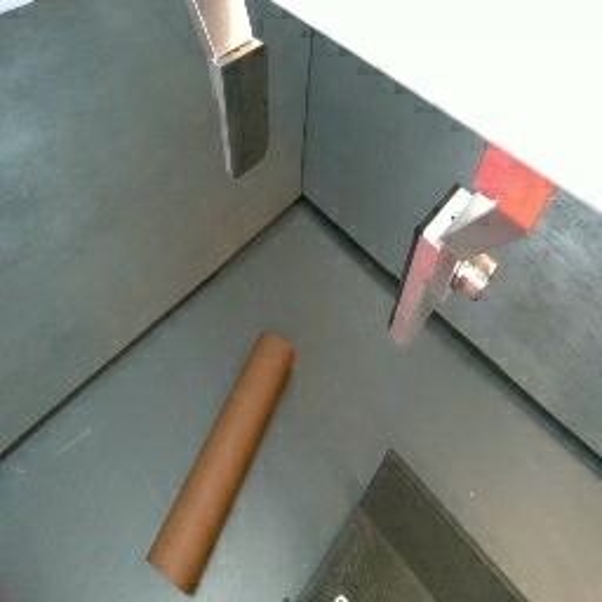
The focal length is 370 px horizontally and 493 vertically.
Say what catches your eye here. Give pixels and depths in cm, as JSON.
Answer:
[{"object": "peg", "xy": [224, 457], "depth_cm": 26.1}]

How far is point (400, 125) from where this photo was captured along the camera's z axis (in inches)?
14.11

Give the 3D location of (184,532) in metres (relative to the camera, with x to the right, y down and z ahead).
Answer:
(-0.071, 0.112, 0.239)

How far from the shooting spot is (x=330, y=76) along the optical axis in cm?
39.9

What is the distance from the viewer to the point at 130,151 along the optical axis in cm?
31.8

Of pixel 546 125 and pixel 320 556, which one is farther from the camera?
pixel 320 556

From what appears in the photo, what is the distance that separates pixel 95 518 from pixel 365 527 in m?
0.194

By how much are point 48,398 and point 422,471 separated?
29.8 centimetres

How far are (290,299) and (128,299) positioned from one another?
14.6 cm

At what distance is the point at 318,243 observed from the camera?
1.280ft

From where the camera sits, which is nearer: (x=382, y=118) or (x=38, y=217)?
(x=38, y=217)

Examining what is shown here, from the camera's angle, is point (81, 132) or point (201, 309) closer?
point (81, 132)

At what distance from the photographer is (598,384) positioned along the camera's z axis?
0.908 ft

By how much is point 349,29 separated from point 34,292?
0.982 ft

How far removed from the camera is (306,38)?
1.337 ft

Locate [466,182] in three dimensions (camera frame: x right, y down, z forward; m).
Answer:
(0.154, -0.081, 0.327)

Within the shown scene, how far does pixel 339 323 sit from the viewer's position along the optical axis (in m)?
0.343

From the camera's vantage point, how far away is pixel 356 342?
0.333 m
